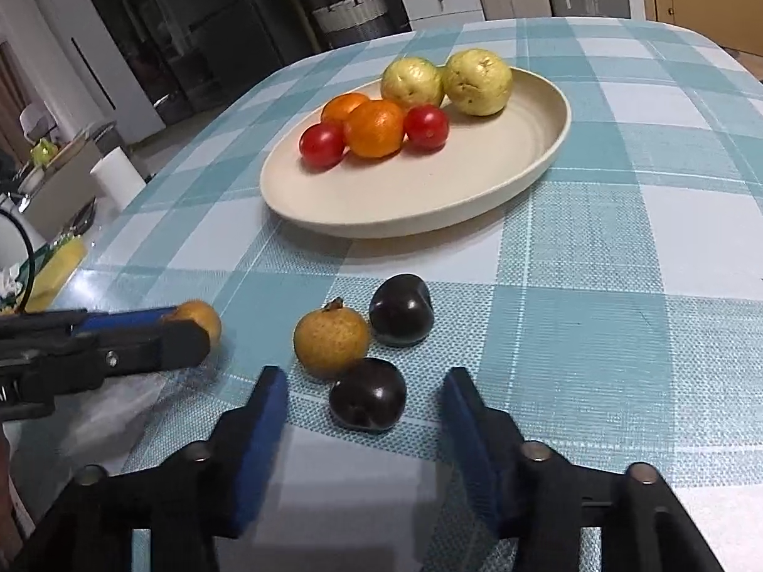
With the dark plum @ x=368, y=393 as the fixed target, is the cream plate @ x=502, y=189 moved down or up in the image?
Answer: down
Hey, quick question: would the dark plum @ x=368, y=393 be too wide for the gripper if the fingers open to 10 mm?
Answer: Yes.
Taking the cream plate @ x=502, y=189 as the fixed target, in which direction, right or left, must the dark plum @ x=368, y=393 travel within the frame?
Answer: right
